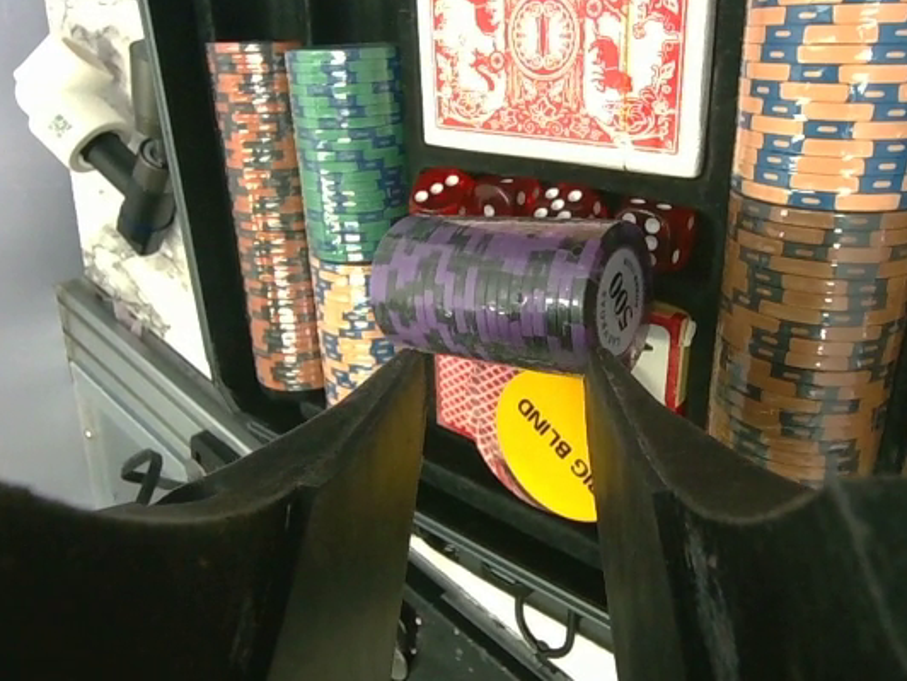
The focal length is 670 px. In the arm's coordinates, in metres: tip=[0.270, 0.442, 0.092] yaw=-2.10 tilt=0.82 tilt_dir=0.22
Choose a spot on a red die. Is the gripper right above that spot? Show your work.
Red die: at (444, 190)
Going straight down, the gripper lands at: (530, 349)
Offset right in the picture: about -0.060 m
Offset up in the picture: about 0.027 m
Picture right, in the arm's axes = (cos(yaw), sin(yaw)) = (cos(-2.10), sin(-2.10)) = (-0.505, -0.863)
Picture up, in the arm's axes = (-sin(yaw), cos(yaw)) = (0.863, -0.505)
Move = offset right * picture right + offset up * picture up = -0.060 * (-0.505, -0.863) + 0.027 * (0.863, -0.505) = (0.054, 0.038) m
New position = tip + move = (0.270, 0.442) + (0.054, 0.038) = (0.324, 0.480) m
Length of the move = sqrt(0.054^2 + 0.038^2) = 0.066 m
Lined up (within 0.02 m)? 0.066 >= 0.02, so no
